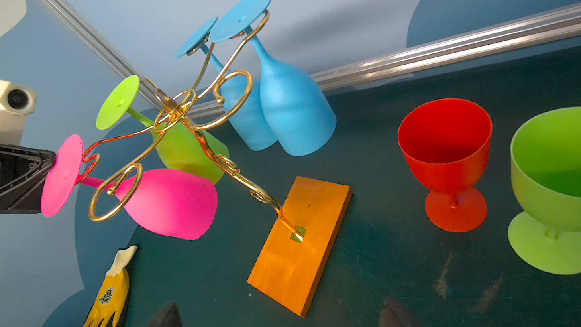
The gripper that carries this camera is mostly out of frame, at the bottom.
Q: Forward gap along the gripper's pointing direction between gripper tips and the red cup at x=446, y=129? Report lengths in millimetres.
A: About 244 millimetres.
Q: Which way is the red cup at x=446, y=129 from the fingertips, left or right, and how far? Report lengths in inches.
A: It comes to 8.0 inches to the right.
